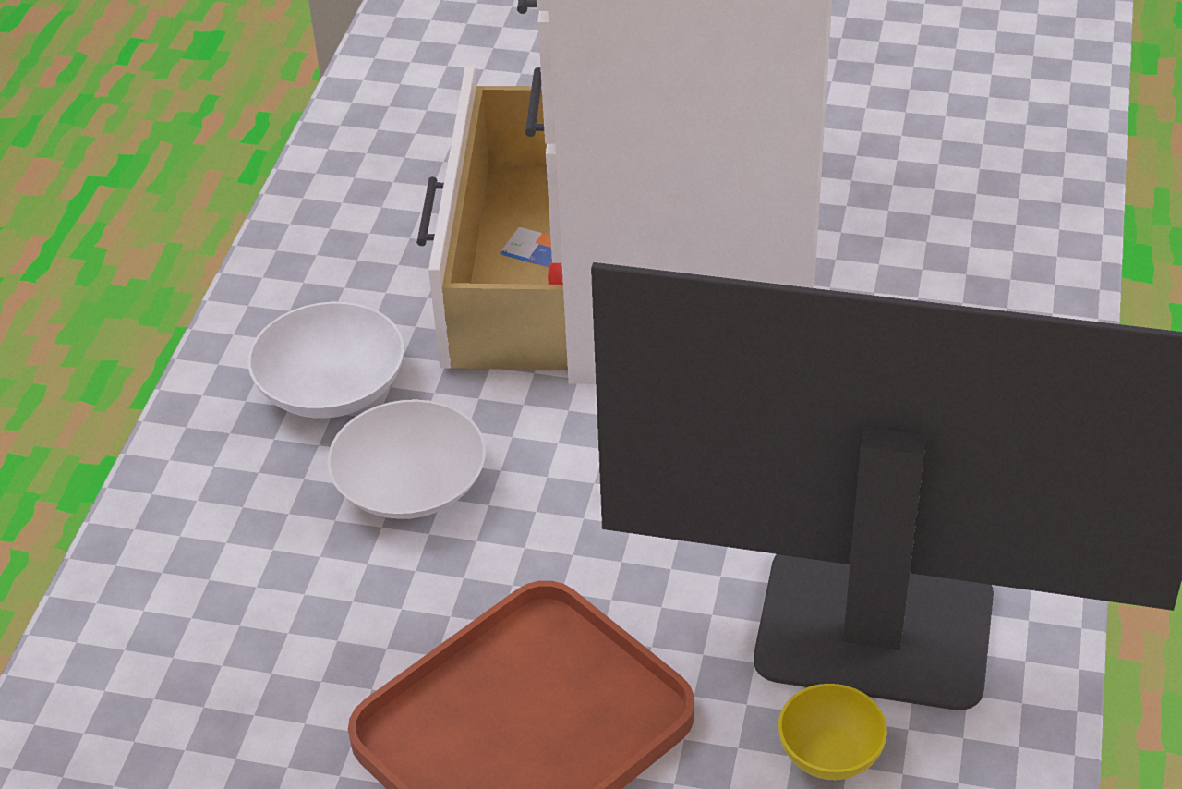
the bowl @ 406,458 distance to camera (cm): 212
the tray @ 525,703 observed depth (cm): 188
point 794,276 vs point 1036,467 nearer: point 1036,467
